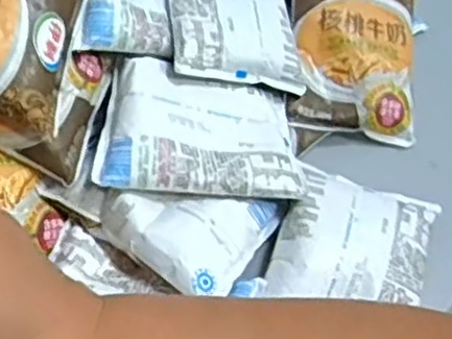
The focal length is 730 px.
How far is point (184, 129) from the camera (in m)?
0.439
